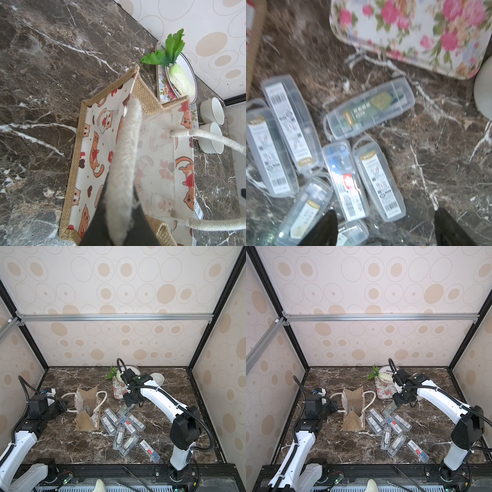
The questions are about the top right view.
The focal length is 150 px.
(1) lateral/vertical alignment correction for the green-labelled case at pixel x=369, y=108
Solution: 25 millimetres to the left / 21 millimetres up
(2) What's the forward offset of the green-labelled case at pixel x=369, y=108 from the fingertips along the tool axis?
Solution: approx. 143 millimetres
